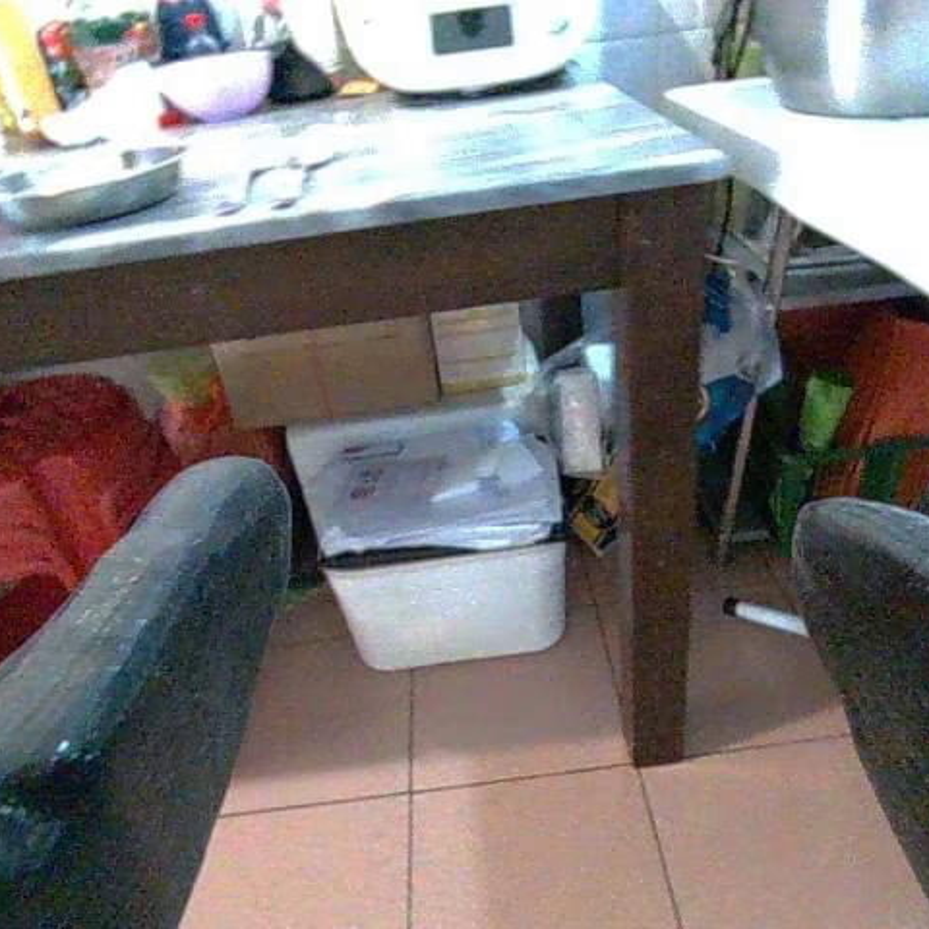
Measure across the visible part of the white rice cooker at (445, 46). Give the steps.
Real size ≈ 25.0 cm
Endpoints: (349, 46), (579, 46)
Size in pixels = 579 − 349 = 230 px
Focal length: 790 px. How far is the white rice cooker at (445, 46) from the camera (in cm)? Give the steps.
Depth = focal length × real size ÷ size in pixels = 790 × 25.0 ÷ 230 = 85.9 cm
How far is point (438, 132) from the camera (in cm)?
70.0
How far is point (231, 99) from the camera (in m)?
0.932
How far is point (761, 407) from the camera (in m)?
1.107
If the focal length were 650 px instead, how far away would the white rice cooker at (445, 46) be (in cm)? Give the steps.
Depth = focal length × real size ÷ size in pixels = 650 × 25.0 ÷ 230 = 70.7 cm
